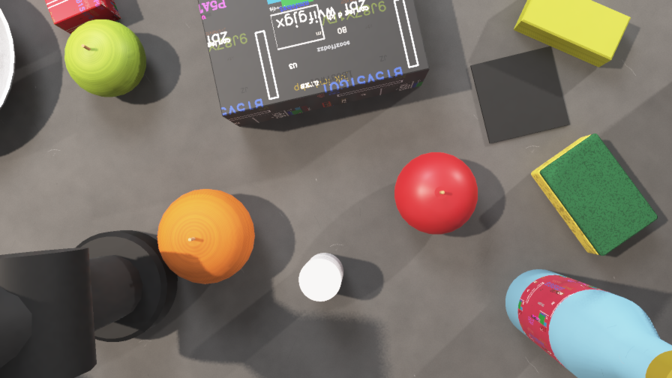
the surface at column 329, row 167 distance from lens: 50.3 cm
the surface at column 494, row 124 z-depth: 49.4 cm
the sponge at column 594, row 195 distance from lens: 46.1 cm
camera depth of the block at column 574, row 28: 46.8 cm
